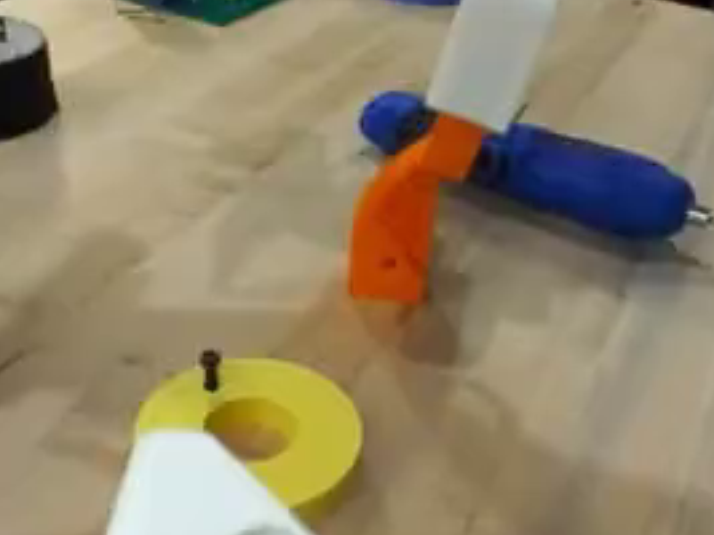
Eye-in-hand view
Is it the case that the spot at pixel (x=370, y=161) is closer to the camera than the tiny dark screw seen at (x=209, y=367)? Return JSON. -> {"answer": false}
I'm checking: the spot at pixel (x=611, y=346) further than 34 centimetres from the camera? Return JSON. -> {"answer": true}
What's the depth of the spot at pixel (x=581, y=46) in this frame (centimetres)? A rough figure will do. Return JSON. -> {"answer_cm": 82}
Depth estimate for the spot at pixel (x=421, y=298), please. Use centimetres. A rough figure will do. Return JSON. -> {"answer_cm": 49}
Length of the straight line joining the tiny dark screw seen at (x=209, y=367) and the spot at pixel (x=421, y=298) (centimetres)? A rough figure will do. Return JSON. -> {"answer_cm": 13}
